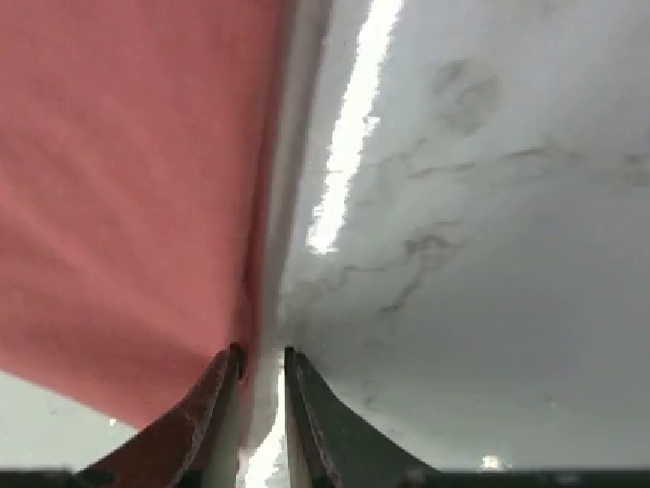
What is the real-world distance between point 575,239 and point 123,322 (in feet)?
0.385

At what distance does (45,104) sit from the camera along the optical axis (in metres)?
0.143

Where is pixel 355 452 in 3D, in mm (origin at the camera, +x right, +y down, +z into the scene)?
(4, 30, 83)

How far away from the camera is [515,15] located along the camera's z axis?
0.103 meters

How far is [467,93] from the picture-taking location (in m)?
0.110

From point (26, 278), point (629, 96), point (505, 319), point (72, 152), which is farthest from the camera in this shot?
point (26, 278)

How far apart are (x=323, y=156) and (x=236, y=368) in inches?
2.06

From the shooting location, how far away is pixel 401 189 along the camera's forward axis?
4.81 inches

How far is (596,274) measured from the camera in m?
0.112

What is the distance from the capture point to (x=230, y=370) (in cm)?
12.7

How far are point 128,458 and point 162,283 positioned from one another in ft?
0.252

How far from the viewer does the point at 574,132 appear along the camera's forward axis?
0.346ft

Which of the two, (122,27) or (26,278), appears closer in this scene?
(122,27)

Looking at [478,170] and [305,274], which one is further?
[305,274]

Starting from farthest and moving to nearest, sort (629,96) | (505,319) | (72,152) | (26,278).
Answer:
1. (26,278)
2. (72,152)
3. (505,319)
4. (629,96)

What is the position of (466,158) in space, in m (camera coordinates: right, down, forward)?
(0.026, -0.016, 0.114)

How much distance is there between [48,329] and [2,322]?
0.76 inches

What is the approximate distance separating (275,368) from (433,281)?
5.2 centimetres

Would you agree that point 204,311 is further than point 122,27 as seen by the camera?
Yes

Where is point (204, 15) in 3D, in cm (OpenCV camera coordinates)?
(-2.4, -4.6, 11.9)

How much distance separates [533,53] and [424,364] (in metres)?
0.068

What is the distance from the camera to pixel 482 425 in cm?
13.4

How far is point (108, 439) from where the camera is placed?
8.00 inches
